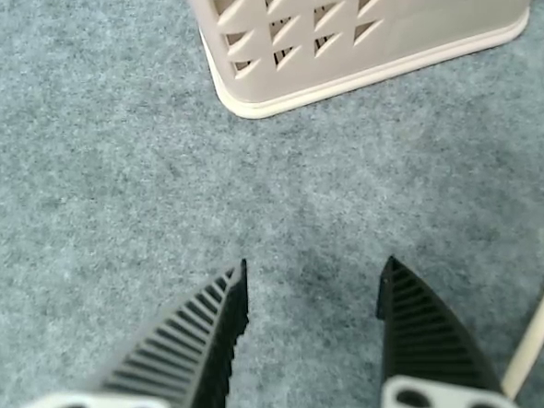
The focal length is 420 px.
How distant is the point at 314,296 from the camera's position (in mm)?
152

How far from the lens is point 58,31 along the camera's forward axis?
191mm

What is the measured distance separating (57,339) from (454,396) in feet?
0.444

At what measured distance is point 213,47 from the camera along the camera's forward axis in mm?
140

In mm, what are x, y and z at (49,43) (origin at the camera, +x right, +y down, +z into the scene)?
(-101, -72, 189)

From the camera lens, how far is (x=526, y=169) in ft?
0.524

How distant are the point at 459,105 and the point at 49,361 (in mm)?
183

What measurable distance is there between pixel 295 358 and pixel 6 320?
10.7cm

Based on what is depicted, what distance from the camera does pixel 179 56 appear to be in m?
0.181

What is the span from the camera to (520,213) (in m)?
0.156

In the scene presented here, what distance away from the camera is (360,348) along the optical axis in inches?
5.83

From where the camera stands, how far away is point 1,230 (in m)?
0.164

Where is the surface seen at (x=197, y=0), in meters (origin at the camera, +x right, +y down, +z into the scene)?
(-0.021, -0.058, 0.119)

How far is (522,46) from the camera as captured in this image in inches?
6.84

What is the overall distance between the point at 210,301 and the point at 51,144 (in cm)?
11.5

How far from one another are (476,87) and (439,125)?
0.075 feet

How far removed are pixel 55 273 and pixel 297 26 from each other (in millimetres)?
125

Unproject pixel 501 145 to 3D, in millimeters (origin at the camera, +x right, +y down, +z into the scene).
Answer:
(89, -22, 163)
